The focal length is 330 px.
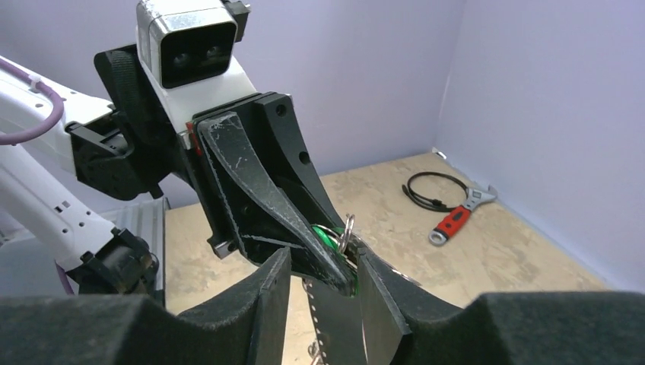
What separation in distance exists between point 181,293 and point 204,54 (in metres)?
0.484

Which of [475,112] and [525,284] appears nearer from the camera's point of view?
[525,284]

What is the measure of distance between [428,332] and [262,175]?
0.513 ft

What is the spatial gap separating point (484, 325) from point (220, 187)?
179mm

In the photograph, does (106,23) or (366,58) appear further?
(366,58)

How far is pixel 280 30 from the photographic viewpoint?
2.117ft

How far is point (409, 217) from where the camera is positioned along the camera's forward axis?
710 mm

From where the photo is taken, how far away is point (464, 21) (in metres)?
0.781

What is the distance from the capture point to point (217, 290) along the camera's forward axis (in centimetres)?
55.6

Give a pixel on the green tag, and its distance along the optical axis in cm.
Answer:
(324, 236), 19.4 cm

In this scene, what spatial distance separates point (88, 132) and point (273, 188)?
202mm

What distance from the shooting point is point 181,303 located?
1.749ft

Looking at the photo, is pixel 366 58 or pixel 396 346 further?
pixel 366 58

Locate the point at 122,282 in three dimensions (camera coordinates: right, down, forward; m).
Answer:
(-0.268, 0.124, 0.426)

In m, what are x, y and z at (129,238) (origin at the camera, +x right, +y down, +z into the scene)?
(-0.272, 0.070, 0.448)

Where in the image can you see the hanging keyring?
(347, 234)

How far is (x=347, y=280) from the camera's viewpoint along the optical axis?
0.184 metres

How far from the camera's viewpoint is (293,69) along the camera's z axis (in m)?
0.697

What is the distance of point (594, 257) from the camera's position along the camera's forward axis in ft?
1.993
